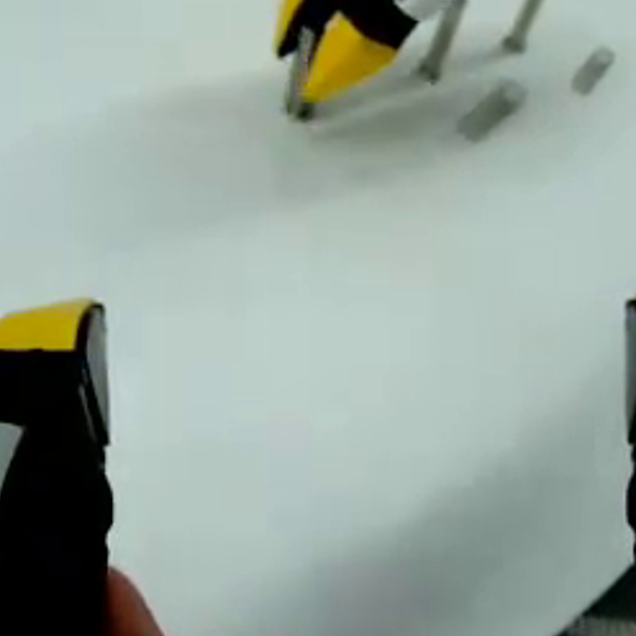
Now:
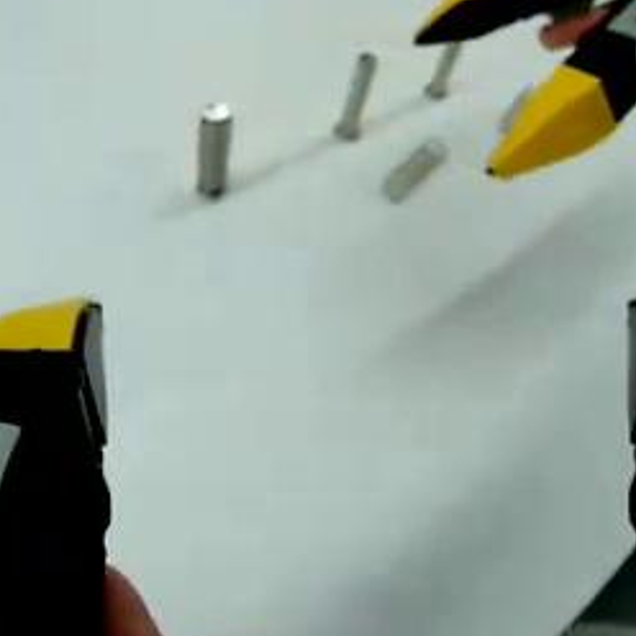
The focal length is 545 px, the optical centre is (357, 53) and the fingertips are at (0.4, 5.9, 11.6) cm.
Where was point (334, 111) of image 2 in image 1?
[420, 52]
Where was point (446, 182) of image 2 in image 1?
[522, 128]
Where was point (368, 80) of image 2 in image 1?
[454, 25]
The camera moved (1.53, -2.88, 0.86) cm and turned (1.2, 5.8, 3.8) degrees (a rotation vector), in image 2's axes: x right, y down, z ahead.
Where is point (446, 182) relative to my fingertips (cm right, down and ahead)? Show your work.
In image 1: (522, 128)
Lens distortion: small
With the camera's turn undone = (522, 128) rotated by (-1.2, -5.8, -3.8) degrees = (469, 129)
Parallax in y = 129 - 182 = -53 px
Pixels from centre = 129 - 53 = 76 px
Depth = (focal length · move down - pixels from centre · move ahead) / parallax = (545 · (-2.88) - 76 · 0.86) / (-53) = (-1569.6 - 65.36) / (-53) = -1634.96 / (-53) = 30.8 cm
Right of the camera ≈ 5.2 cm
Down from the camera ≈ 7.5 cm
Offset = (right, down, depth) - fingertips = (5.2, 7.5, 30.8) - (0.4, 5.9, 11.6) = (4.8, 1.6, 19.2) cm
Between the fingers? no
